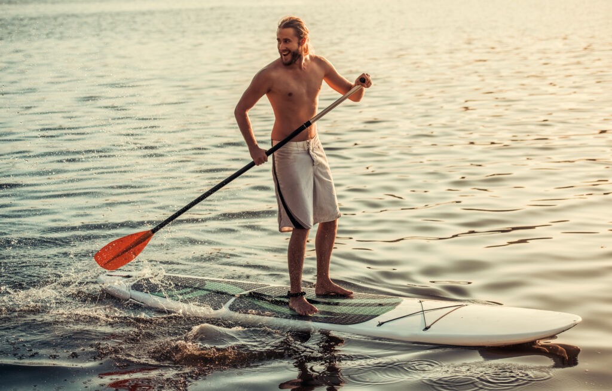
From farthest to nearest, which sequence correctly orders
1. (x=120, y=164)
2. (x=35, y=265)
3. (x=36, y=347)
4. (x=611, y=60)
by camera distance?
(x=611, y=60) → (x=120, y=164) → (x=35, y=265) → (x=36, y=347)

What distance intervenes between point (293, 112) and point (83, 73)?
1632 cm

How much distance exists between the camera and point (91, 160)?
10.8 metres

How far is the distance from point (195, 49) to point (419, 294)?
20800 mm

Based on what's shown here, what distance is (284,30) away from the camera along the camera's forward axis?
15.7 feet

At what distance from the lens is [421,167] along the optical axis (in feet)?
31.6

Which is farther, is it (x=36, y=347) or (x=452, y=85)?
(x=452, y=85)

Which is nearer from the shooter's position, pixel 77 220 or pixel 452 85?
pixel 77 220

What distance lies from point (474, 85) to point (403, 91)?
176cm

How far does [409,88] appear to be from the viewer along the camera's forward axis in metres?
16.2

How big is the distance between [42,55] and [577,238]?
21237 mm

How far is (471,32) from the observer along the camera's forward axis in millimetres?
27891

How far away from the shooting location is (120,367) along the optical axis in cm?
472

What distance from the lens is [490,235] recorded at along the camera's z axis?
6992 mm

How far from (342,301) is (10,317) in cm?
268

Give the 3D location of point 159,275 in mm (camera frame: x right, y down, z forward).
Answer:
(-1333, 730, 6266)

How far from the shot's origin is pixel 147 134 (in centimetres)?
1255

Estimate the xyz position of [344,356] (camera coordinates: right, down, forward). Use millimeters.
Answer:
(269, 1121, 4820)

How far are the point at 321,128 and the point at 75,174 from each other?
466 centimetres

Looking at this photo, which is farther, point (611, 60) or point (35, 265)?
point (611, 60)

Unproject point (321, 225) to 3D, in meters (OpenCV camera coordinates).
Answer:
(0.12, 0.23, 5.45)

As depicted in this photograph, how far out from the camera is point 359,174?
9500mm

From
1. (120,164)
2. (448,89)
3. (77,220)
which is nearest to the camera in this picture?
(77,220)
